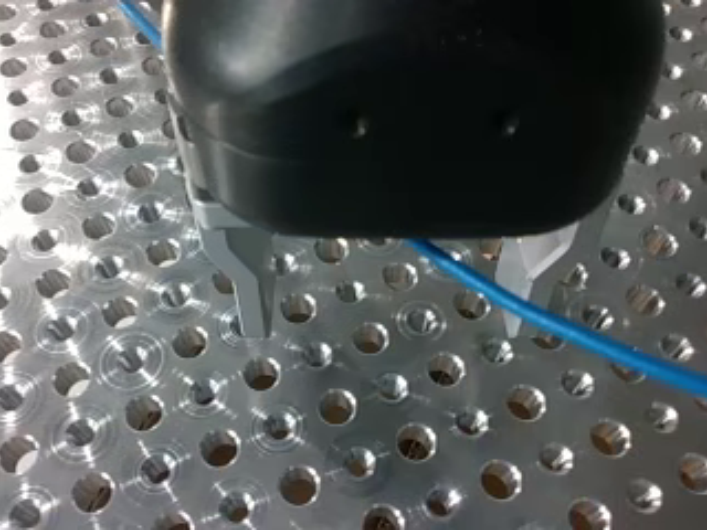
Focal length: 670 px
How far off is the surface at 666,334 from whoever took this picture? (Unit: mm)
172 millimetres
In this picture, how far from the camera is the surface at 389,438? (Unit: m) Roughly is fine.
0.15 metres
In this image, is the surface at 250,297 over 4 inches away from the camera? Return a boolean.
true
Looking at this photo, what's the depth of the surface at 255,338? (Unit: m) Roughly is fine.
0.17 metres
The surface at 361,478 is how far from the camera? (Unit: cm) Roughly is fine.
15 centimetres
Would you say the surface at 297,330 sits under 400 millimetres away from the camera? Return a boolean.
true
